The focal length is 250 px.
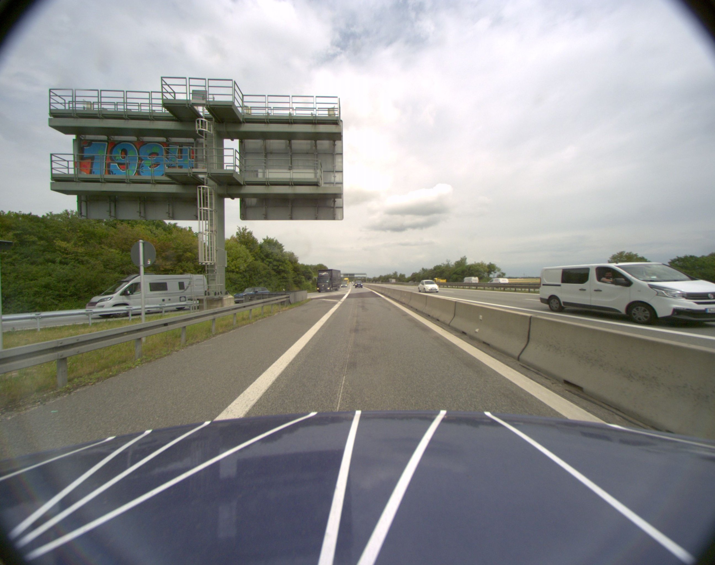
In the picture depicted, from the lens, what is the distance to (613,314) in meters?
8.51

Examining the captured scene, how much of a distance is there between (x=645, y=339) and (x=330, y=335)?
8.27m

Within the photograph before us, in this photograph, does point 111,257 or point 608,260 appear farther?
point 608,260

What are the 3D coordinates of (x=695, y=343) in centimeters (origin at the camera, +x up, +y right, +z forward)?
(-134, 773, 577)

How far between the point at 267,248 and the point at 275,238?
269cm

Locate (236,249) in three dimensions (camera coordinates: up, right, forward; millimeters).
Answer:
(4696, -16281, 33352)

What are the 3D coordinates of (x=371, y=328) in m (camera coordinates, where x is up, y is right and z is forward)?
(-1.51, 0.42, 8.70)

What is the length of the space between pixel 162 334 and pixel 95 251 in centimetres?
2421

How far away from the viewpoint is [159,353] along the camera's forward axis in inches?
245

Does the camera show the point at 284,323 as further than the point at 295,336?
Yes

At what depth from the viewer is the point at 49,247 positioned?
19848 mm

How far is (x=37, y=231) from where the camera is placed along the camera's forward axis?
19.4m

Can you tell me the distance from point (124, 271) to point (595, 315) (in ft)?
111

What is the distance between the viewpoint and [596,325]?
26.8 ft

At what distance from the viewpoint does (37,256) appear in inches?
740

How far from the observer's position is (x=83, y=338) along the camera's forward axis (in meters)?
8.61

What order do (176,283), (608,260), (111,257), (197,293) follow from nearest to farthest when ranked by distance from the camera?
(176,283)
(197,293)
(111,257)
(608,260)

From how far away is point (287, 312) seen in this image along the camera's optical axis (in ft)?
46.6

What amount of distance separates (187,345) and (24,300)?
63.6 ft

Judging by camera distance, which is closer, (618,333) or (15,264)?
(618,333)

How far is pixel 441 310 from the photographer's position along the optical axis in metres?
9.21

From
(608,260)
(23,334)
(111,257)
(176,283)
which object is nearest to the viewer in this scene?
(23,334)

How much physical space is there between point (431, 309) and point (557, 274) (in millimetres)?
5734
